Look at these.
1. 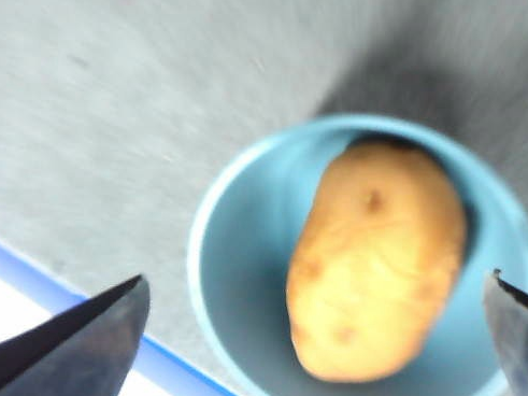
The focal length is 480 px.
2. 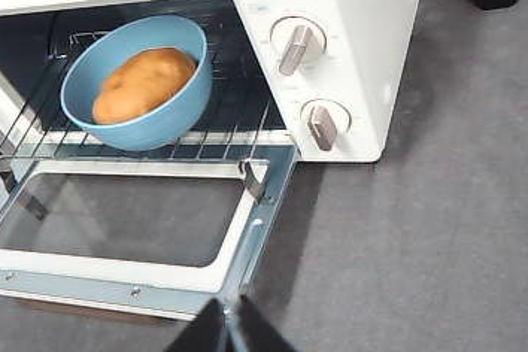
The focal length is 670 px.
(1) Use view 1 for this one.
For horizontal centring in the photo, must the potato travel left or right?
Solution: Left.
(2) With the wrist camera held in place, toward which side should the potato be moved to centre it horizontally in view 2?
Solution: Right.
